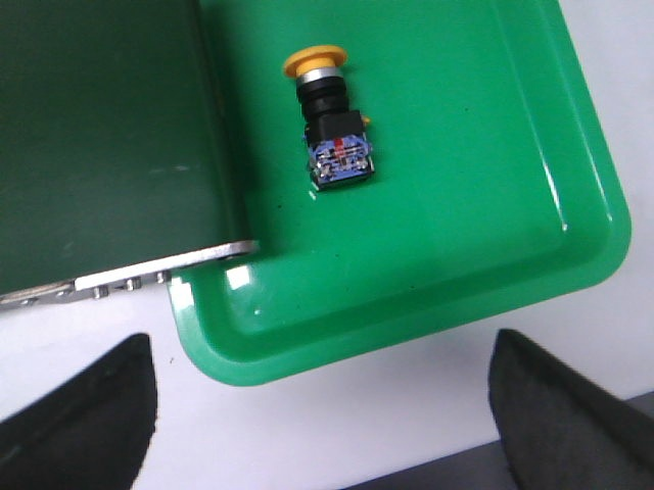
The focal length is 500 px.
Compared with the fingertips, the bright green plastic tray near [492, 208] sits off to the side by 0.102 metres to the right.
Looking down the gripper's axis, the fingertips are behind the bright green plastic tray near [492, 208] by 0.207 metres.
